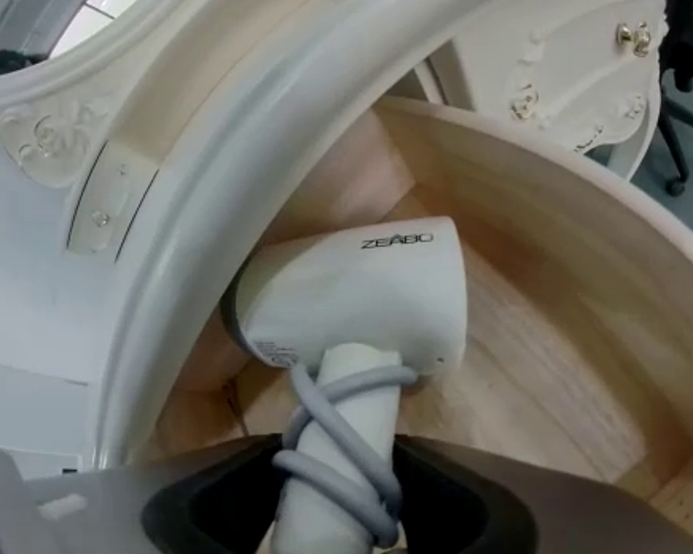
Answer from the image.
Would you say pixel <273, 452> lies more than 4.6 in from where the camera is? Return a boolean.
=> false
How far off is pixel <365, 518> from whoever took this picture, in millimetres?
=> 54 mm
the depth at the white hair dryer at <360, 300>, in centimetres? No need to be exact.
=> 9 cm
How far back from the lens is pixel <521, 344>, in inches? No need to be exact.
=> 4 in
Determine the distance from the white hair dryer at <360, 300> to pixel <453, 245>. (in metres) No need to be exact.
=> 0.04 m
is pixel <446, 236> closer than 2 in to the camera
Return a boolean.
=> false
